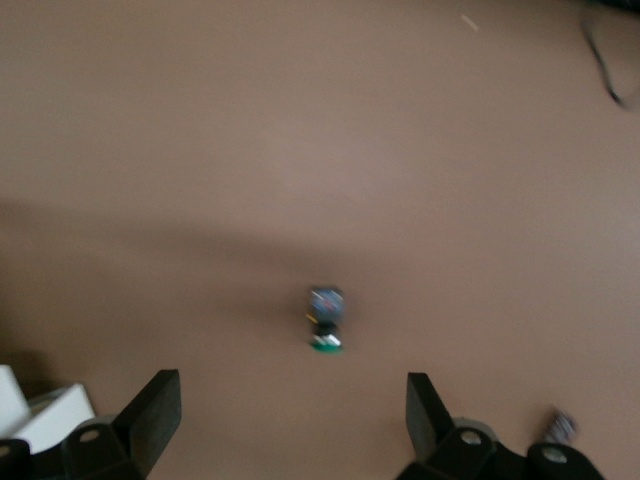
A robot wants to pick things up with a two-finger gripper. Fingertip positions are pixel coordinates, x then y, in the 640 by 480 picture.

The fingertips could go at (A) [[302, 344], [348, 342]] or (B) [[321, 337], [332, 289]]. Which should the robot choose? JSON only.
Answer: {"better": "A", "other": "too_narrow"}

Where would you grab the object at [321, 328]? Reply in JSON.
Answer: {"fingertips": [[303, 315], [346, 315]]}

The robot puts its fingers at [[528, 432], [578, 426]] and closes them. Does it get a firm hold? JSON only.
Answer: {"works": true}

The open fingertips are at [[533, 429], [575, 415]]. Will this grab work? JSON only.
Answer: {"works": true}

